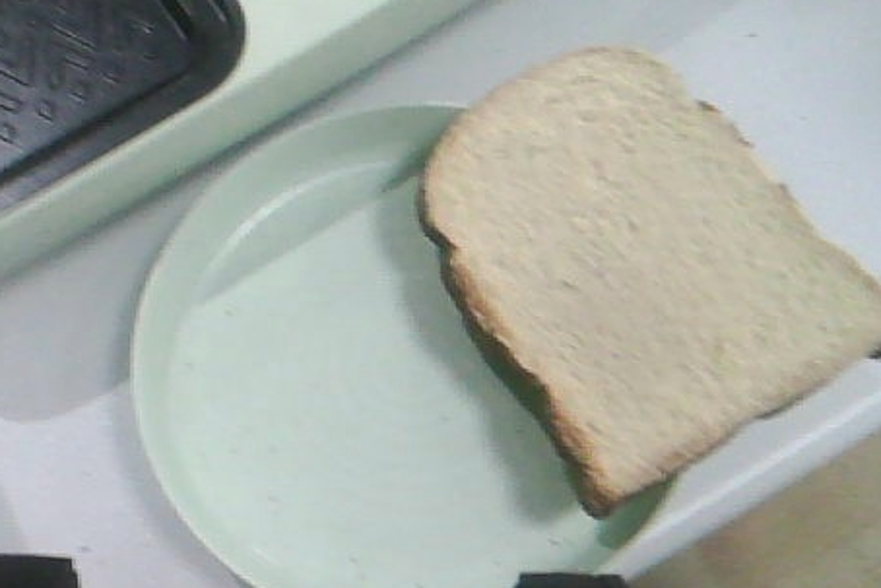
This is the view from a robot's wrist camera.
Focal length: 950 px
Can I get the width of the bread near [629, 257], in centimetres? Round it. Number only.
10
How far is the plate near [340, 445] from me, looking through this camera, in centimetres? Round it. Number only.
32
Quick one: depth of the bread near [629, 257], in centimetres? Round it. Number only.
30
